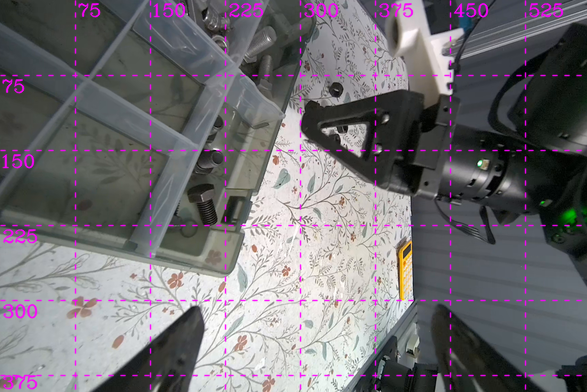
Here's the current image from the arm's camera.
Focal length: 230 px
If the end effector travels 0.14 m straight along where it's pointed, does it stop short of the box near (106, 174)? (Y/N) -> N
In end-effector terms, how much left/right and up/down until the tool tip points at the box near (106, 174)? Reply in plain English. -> The offset is 0.151 m to the left and 0.021 m up.
